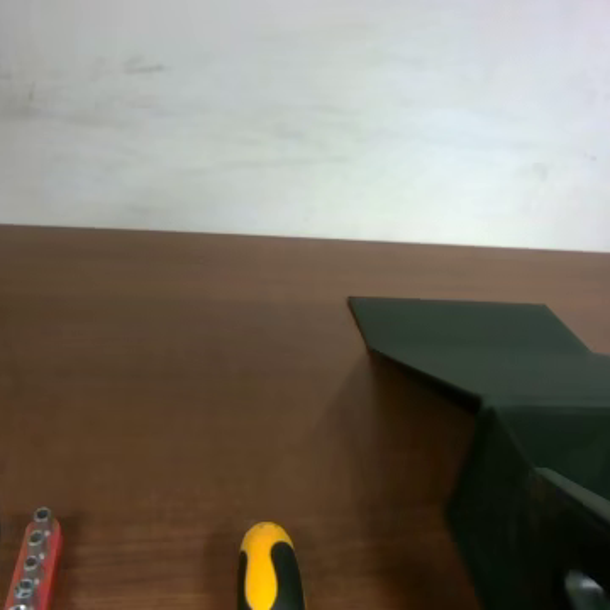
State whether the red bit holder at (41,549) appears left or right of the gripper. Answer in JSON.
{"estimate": "left"}
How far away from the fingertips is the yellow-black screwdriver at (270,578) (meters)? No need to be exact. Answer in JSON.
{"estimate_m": 0.16}
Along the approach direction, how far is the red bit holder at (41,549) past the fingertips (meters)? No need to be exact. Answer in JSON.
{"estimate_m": 0.11}
